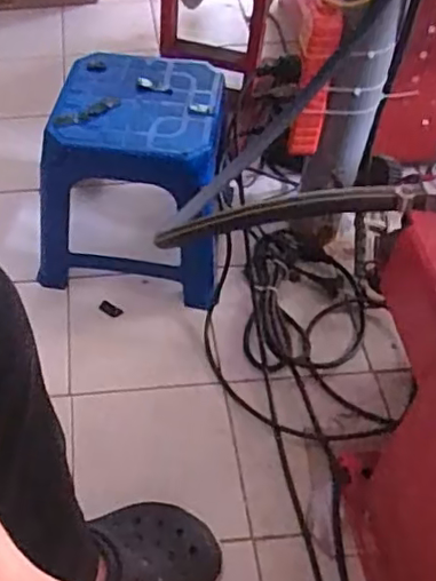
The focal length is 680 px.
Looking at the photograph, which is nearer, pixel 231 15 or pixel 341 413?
pixel 341 413

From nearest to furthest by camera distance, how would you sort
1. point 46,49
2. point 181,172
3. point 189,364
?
point 181,172 → point 189,364 → point 46,49

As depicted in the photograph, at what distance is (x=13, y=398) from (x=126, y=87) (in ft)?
2.11

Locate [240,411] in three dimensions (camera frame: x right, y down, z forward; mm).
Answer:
(27, 154, 893)

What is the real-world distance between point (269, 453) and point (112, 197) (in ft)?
1.62

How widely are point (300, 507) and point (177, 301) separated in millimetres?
329

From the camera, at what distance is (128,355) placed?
934 mm

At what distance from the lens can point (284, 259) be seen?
1077mm

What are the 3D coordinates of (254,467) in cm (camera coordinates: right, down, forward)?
(4.3, 21.7, 86.3)

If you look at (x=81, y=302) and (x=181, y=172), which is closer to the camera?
(x=181, y=172)

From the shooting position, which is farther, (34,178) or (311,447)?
(34,178)

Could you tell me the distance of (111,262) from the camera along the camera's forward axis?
976mm

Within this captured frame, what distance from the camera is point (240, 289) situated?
1021 millimetres

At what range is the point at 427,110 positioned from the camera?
1101 millimetres

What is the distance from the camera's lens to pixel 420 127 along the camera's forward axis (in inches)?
44.71

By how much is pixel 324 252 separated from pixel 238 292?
7.11 inches

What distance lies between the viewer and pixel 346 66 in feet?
2.75

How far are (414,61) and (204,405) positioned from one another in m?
0.59

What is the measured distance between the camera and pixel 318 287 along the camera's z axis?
1052 mm

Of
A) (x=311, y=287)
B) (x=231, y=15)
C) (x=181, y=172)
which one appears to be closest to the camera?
(x=181, y=172)

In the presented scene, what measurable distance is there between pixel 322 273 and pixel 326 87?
0.31m

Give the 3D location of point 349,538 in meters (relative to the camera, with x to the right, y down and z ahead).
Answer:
(0.146, 0.279, 0.807)

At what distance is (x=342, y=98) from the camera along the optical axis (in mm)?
878
